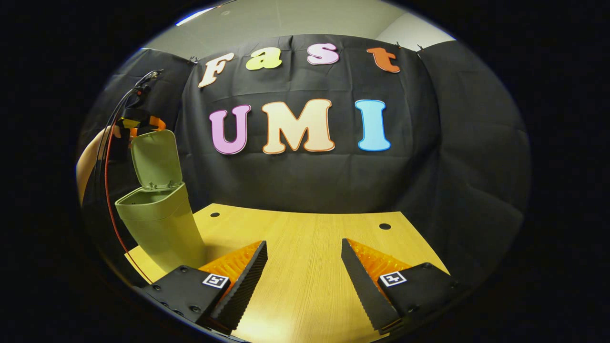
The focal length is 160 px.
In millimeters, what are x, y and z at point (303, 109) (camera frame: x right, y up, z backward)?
(9, 430, -691)

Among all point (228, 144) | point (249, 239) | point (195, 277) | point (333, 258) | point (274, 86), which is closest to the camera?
point (195, 277)

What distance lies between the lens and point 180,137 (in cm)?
81.3

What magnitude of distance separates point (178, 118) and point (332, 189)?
1183 millimetres

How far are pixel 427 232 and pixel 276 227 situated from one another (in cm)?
100.5

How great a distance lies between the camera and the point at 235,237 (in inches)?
22.45

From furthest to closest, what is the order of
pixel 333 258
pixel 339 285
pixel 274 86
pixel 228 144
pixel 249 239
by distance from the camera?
pixel 228 144 → pixel 274 86 → pixel 249 239 → pixel 333 258 → pixel 339 285

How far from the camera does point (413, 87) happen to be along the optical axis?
0.555m

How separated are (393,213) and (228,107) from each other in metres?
1.154

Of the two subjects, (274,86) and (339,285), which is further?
(274,86)

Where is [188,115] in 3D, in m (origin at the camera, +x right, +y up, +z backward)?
(-0.783, 0.562, -0.761)

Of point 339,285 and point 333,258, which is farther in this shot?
point 333,258

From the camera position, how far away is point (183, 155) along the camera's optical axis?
0.849 metres

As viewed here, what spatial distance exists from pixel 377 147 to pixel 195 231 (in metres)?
0.869

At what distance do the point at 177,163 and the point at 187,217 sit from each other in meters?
0.191

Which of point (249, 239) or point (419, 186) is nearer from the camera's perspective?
point (249, 239)

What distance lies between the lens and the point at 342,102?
2.151ft

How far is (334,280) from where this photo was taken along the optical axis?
355 mm

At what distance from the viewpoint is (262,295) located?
0.298 metres

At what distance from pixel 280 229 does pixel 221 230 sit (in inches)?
10.62

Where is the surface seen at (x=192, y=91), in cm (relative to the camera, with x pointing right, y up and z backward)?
(-77.6, 77.1, -70.0)

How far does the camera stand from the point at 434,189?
713 millimetres

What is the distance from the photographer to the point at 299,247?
20.76 inches
